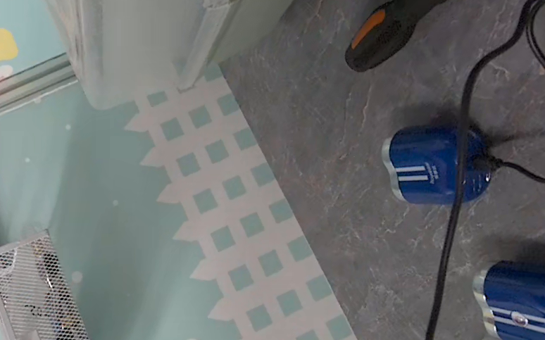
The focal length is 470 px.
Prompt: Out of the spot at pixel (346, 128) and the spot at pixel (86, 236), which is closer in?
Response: It looks like the spot at pixel (346, 128) is nearer.

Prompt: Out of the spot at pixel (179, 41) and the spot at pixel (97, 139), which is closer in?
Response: It looks like the spot at pixel (179, 41) is nearer.

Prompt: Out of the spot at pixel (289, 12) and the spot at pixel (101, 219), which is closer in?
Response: It looks like the spot at pixel (289, 12) is nearer.

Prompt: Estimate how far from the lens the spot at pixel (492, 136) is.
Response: Estimated at 380 mm.

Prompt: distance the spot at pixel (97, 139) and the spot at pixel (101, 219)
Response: My estimate is 123 mm.

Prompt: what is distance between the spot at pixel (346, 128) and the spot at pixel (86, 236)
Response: I'd say 398 mm.

